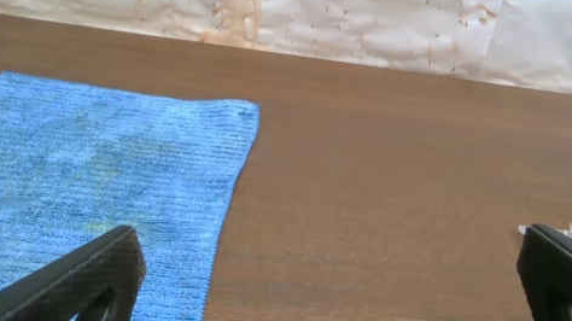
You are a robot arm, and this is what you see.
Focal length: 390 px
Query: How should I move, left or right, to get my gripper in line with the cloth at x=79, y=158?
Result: Left, judging by the image.
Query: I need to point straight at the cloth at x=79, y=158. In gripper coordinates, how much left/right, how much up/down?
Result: Move the gripper 9.2 inches left and 5.0 inches down.
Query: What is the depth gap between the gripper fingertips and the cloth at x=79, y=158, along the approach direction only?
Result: 8.2 inches or so.
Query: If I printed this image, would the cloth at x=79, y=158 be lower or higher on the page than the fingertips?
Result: The cloth at x=79, y=158 is higher in the image.
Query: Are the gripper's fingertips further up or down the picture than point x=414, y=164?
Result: In the picture, the gripper's fingertips appear further down.
